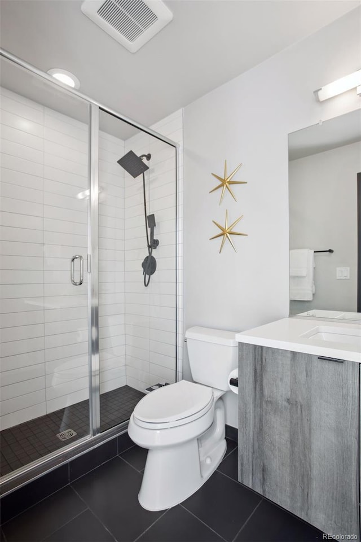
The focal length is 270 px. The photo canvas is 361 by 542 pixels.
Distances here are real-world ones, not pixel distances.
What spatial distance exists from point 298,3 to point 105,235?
165 cm

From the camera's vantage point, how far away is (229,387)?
1.64 m

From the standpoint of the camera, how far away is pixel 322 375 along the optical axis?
3.24ft

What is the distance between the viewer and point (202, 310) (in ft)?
6.76

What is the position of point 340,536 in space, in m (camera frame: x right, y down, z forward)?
(0.56, 0.92, 0.95)

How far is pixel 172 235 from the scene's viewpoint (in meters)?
2.24

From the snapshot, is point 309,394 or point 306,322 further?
point 306,322

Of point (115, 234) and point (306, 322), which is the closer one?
point (306, 322)

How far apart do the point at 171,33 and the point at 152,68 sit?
0.30m

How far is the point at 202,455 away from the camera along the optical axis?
160 centimetres

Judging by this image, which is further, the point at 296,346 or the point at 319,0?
the point at 319,0

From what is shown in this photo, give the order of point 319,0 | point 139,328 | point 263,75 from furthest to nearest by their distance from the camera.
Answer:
point 139,328
point 263,75
point 319,0

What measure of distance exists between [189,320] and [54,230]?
3.82 ft

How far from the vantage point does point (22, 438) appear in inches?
58.4

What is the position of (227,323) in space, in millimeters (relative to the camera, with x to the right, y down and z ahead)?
(328, 367, 1899)

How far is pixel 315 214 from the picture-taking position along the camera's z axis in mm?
1551

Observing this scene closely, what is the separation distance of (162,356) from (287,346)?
51.9 inches

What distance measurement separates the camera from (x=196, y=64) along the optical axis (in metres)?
1.75

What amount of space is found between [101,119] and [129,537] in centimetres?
221

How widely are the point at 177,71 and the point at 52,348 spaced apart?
1990 mm

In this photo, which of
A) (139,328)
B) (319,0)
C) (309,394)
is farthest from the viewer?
(139,328)

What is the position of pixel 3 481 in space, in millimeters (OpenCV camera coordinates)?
(-830, 983, 1276)

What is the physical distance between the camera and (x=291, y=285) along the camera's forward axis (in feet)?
5.25
